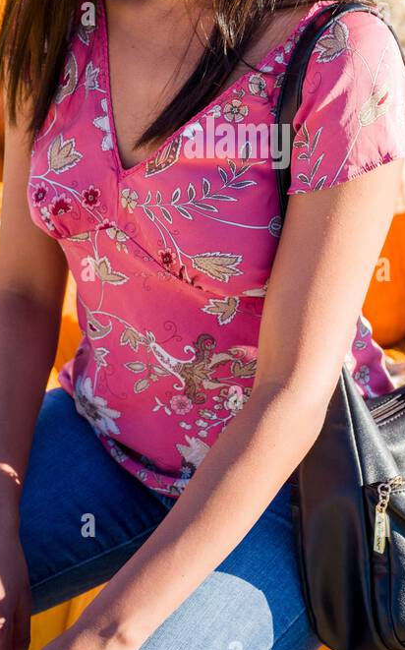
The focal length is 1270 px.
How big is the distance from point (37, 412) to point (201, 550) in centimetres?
51

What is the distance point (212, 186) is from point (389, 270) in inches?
65.3

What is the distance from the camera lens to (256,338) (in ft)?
6.37

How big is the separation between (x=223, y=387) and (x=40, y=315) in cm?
41

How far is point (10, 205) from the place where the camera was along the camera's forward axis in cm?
216

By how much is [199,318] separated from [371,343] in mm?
311

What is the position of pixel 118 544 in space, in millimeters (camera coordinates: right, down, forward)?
(-132, 342, 2056)

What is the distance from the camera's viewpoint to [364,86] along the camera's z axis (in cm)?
174

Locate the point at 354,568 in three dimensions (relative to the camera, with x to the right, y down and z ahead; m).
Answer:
(0.21, 0.33, 1.79)

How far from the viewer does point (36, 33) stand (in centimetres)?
206

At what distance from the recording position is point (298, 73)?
1776 millimetres

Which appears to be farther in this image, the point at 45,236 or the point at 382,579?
the point at 45,236

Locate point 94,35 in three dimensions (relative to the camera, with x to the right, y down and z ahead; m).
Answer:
(-0.18, -0.47, 2.04)

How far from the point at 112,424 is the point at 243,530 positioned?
386mm

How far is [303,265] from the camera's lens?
1.75 metres

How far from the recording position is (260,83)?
71.8 inches

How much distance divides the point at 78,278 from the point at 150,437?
28 cm

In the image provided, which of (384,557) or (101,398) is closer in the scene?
(384,557)

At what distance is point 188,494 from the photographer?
1.79m

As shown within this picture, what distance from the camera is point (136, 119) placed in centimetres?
195

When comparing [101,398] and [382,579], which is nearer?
[382,579]
